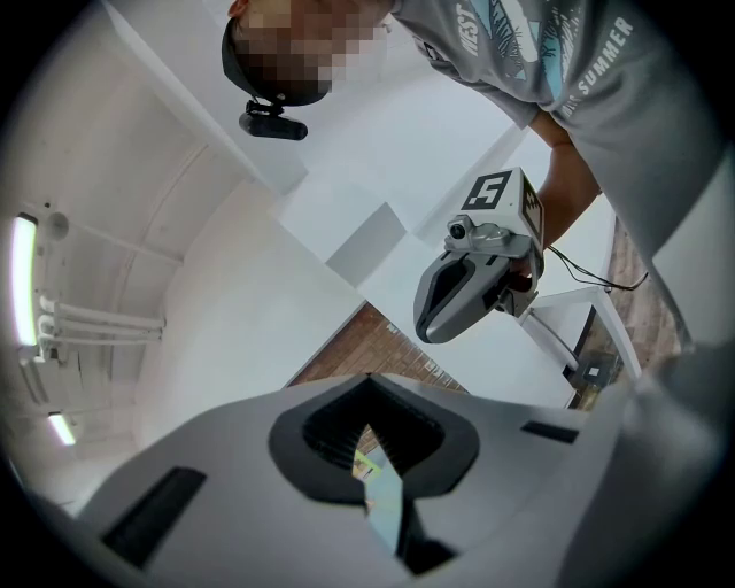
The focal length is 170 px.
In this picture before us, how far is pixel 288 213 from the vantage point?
2.690ft

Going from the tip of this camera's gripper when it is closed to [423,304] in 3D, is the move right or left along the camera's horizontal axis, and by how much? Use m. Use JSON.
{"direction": "right", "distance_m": 0.046}

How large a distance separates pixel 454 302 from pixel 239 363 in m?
1.32

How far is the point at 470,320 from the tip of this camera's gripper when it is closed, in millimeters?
94

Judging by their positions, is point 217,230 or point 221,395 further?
point 217,230

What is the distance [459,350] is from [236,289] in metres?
1.43

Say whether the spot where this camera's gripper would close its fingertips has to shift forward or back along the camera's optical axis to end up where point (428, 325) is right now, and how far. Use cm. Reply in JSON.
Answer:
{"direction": "forward", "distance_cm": 3.8}

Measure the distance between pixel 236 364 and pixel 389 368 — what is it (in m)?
1.02

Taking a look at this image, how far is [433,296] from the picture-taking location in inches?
6.85

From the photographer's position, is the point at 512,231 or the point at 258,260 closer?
the point at 512,231

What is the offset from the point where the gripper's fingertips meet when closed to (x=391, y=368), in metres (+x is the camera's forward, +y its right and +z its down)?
(0.830, 0.116, 0.380)

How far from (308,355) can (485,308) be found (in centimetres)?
92.8

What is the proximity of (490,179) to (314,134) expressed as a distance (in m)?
1.76

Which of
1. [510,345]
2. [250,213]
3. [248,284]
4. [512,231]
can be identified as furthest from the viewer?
[250,213]

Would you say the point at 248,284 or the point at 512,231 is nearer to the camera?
the point at 512,231

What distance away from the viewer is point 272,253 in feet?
3.44

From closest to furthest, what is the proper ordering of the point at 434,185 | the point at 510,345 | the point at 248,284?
the point at 510,345, the point at 434,185, the point at 248,284

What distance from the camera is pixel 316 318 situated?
920 millimetres

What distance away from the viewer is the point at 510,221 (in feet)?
0.42

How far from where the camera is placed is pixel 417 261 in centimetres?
83.1

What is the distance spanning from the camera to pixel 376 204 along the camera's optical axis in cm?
74.3

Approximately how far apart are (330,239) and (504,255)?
0.71 m

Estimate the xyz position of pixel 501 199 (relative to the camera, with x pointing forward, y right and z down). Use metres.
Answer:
(0.136, 0.132, -0.094)

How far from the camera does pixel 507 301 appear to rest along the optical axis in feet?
0.54

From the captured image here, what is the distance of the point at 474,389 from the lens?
0.69m

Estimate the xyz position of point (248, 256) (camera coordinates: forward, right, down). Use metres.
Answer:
(1.081, -0.862, -0.257)

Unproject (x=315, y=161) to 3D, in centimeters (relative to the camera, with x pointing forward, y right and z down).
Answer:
(110.0, -41.0, -99.7)
